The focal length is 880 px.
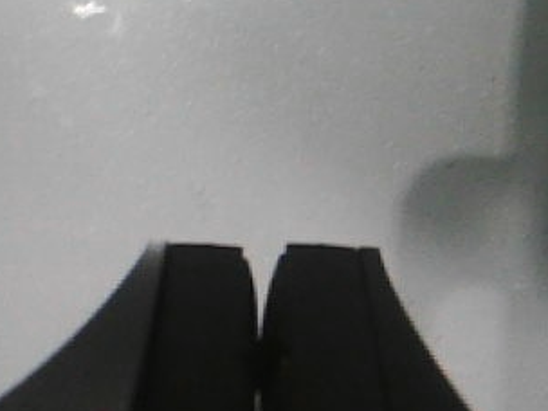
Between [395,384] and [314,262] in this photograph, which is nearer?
[395,384]

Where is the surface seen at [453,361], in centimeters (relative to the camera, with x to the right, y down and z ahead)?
(6.5, 5.6, 33.0)

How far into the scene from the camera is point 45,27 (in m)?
0.326

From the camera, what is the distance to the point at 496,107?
34.7cm

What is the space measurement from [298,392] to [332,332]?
0.039ft

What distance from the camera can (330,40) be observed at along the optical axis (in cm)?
34.1

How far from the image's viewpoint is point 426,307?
332 millimetres

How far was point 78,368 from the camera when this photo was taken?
3.39 inches

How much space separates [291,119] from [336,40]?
0.037 meters

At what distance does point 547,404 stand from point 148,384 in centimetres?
27.5

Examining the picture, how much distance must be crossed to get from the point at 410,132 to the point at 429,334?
7.5 centimetres

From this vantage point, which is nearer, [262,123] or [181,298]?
[181,298]

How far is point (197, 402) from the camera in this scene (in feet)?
0.278

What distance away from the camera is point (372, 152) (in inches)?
13.28

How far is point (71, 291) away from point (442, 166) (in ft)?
0.476

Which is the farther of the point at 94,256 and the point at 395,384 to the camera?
the point at 94,256

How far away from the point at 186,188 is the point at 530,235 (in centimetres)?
13.2

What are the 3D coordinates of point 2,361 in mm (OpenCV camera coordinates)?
(-92, 52, 308)

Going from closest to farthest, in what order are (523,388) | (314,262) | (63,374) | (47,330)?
(63,374) < (314,262) < (47,330) < (523,388)

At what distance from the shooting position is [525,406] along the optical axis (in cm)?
33.2

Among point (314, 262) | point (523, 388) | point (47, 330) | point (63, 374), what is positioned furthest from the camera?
point (523, 388)

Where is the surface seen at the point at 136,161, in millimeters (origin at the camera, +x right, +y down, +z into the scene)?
(-51, -16, 324)

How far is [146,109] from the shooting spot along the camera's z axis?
327 millimetres
